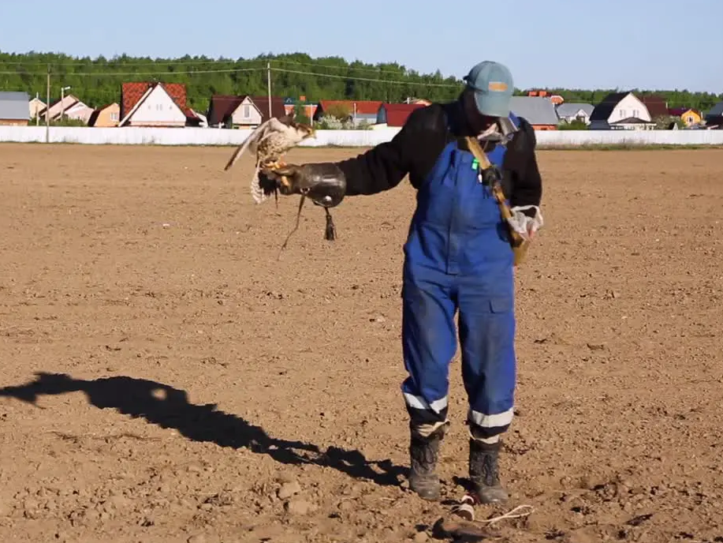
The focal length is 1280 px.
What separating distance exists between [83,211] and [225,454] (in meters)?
12.3

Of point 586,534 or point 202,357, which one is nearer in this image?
point 586,534

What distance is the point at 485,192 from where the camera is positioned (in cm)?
571

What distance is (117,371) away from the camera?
27.8 ft

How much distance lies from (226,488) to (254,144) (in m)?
1.65

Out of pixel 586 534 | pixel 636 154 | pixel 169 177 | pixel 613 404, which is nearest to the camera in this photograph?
pixel 586 534

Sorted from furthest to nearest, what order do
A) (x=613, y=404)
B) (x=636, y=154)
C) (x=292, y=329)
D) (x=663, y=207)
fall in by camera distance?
(x=636, y=154), (x=663, y=207), (x=292, y=329), (x=613, y=404)

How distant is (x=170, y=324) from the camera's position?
393 inches

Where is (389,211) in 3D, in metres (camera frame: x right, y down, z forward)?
(0.41, -0.88, 18.97)

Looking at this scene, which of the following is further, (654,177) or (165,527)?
(654,177)

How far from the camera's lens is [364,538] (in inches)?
216

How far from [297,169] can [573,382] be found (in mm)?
3021

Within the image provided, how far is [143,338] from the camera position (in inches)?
374

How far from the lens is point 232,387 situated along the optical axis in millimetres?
8114

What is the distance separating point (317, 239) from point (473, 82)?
9.64 metres

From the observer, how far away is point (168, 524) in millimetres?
5647

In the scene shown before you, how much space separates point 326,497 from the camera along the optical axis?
6.07m

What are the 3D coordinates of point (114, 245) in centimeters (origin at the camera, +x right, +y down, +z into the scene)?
(-281, -30, 1456)

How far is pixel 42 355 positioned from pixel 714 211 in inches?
506

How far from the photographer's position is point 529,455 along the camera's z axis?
674 cm

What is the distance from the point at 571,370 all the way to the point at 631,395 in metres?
0.68

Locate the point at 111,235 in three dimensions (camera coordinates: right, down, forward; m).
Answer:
(-3.02, -0.43, 15.43)

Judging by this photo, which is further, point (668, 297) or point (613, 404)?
point (668, 297)
